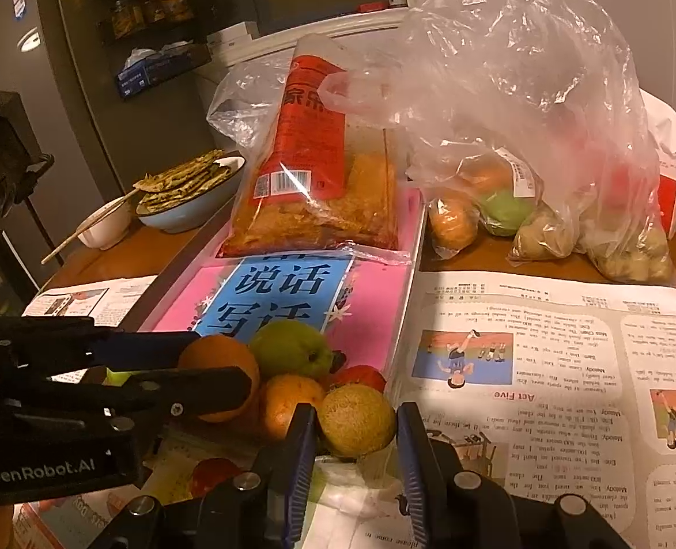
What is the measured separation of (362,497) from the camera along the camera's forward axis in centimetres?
14.8

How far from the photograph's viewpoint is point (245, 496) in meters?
0.07

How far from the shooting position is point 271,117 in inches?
17.90

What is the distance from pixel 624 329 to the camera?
0.18 metres

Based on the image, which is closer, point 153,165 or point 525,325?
point 525,325

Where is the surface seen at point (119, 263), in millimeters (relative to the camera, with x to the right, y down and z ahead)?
(-322, -26, 452)

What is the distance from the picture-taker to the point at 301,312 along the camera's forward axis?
25.5 cm

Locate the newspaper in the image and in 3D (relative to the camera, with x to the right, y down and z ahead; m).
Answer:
(565, 380), at (0.133, 0.059, 0.170)

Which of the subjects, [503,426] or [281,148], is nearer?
[503,426]

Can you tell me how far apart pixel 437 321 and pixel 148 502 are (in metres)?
0.21

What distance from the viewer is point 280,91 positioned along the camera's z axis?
47.0cm

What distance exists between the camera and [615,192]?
18.2cm

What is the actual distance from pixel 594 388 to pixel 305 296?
21.1 cm

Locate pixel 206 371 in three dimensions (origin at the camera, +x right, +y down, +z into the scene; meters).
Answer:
(-0.052, 0.036, 0.127)

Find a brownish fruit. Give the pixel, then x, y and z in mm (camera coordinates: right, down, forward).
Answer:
(357, 419), at (6, 44, 103)

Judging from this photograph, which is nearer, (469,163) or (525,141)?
(525,141)

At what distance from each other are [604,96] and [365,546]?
0.926 feet

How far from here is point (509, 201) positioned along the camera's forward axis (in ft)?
0.85

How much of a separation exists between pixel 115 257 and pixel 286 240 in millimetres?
350
